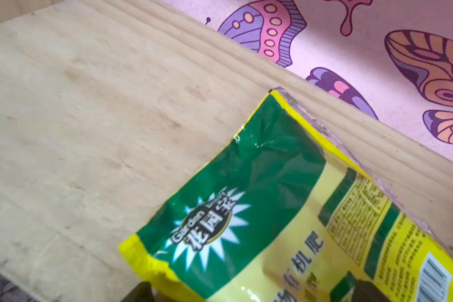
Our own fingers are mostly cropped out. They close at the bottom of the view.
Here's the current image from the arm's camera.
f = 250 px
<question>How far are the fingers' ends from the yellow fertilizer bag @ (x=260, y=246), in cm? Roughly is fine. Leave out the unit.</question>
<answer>2</answer>
